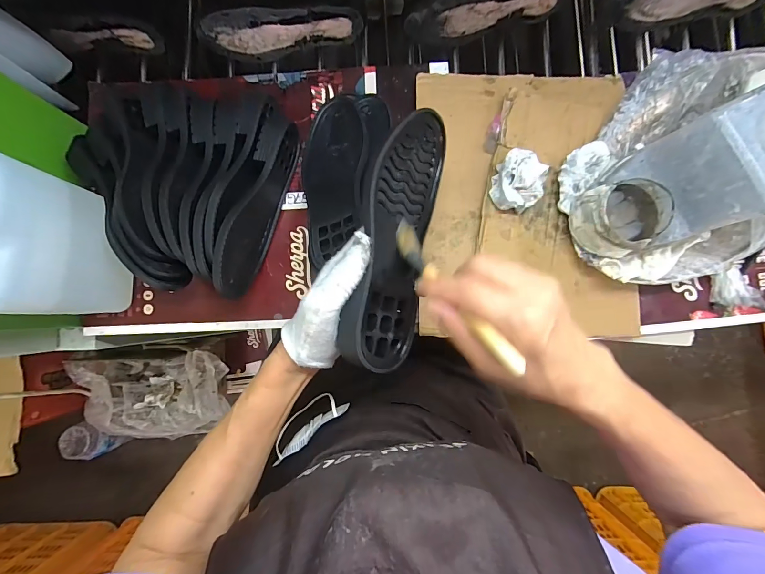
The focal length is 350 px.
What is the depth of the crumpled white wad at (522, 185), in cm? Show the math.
Endpoints: (526, 149), (511, 211)
Real size ≈ 7.1 cm
Apparent size = √((526 − 511)² + (211 − 149)²) = 64 px
Depth = focal length × real size ÷ apparent size = 350 × 7.1 ÷ 64 = 38.8 cm
